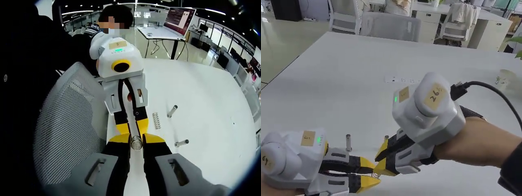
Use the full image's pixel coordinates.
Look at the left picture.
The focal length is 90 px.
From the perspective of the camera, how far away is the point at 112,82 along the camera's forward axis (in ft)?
0.498

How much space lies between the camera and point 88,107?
0.723 ft

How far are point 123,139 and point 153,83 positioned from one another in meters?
0.294

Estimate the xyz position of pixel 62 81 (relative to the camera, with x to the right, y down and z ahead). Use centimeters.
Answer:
(-16.6, -3.6, 15.0)

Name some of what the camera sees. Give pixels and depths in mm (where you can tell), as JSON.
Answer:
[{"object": "mesh office chair", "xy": [69, 122]}, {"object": "pin", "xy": [172, 110], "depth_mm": 223}, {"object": "coil", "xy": [136, 142], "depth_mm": 105}]

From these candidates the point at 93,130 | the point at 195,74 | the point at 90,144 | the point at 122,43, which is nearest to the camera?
the point at 122,43

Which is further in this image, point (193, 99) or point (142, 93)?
point (193, 99)

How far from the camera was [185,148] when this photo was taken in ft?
0.609

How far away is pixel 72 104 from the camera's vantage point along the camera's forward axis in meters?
0.171

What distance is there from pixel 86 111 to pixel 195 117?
0.353 meters

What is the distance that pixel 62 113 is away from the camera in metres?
0.144

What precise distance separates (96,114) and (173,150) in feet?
0.824

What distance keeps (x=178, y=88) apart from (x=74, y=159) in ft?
1.381

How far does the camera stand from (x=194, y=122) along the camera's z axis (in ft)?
0.763

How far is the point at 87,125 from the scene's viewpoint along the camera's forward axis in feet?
0.654

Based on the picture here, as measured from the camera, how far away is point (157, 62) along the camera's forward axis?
0.455 meters

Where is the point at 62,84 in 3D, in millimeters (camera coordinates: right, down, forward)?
(-166, -28, 148)

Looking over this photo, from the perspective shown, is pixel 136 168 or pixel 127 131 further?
pixel 136 168
